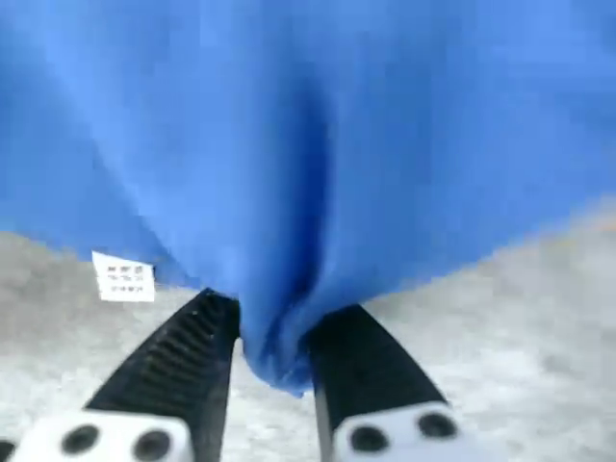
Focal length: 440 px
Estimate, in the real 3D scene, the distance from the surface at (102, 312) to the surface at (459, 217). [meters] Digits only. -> 0.116
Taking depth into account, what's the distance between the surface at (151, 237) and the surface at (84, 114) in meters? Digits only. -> 0.036
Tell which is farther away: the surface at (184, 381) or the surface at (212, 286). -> surface at (212, 286)
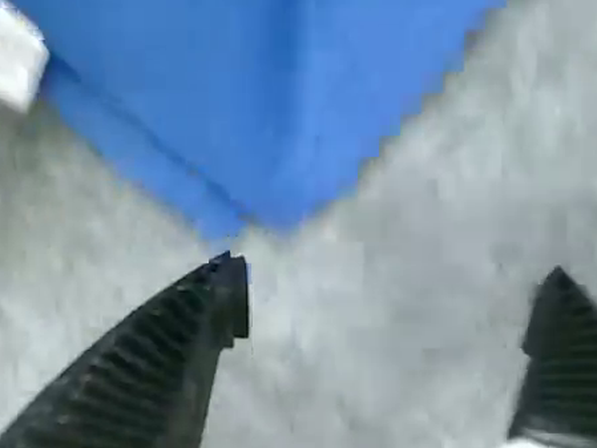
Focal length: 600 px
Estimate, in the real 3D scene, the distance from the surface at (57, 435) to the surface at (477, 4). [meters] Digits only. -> 0.136
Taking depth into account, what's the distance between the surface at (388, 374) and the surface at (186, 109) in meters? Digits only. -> 0.107
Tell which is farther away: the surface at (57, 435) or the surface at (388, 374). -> surface at (388, 374)
